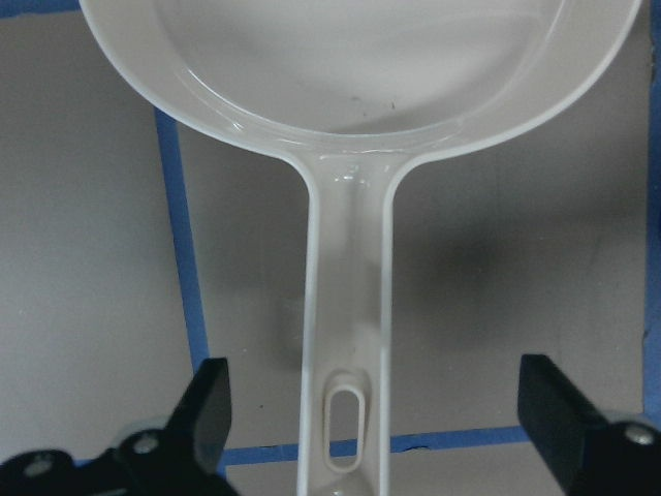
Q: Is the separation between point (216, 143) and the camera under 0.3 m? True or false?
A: True.
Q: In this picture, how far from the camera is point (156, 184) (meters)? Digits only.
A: 0.240
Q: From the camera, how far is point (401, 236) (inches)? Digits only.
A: 9.6
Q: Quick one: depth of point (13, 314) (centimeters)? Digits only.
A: 25.3
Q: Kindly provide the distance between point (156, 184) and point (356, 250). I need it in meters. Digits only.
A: 0.122
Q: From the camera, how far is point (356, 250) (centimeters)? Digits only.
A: 17.4
